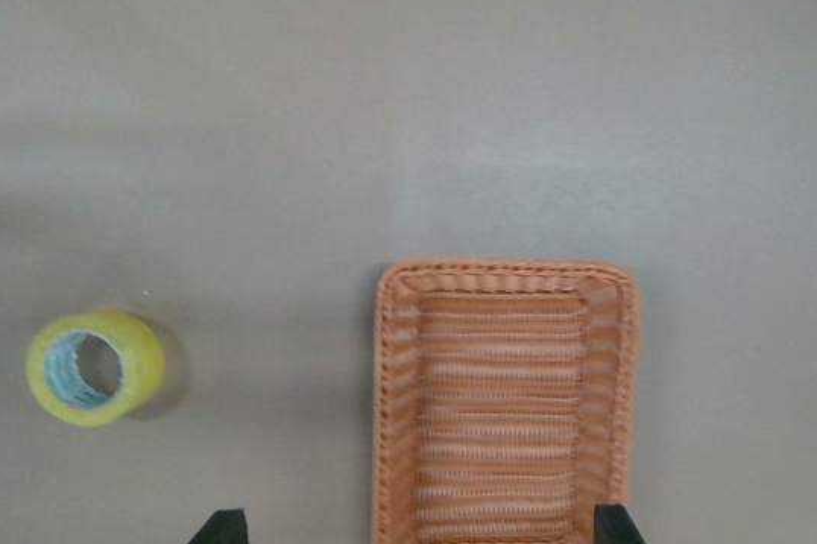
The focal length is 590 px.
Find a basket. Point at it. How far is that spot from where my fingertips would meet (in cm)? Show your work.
Where the fingertips would meet: at (422, 517), depth ~ 16.4 cm
Basket: at (506, 357), depth ~ 61.4 cm
Forward = object depth - fingertip depth = 61.4 - 16.4 = 45.0 cm
Right of the fingertips ~ 5.8 cm
Down from the fingertips ~ -0.3 cm
Distance = sqrt(forward**2 + right**2 + down**2) = sqrt(45.0**2 + 5.8**2 + (-0.3)**2) = 45.4 cm
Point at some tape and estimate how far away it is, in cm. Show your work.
Pixel: (59, 388)
Edge pixels: (86, 313), (105, 422)
Apparent span = sqrt((105 - 86)**2 + (422 - 313)**2) = 111 px
Actual span ~ 10.8 cm
Distance from the camera = focal length * actual span / apparent span = 590 * 10.8 / 111 = 57.4 cm
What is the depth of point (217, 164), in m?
0.593
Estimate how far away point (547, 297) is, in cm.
60.7
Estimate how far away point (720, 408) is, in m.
0.626
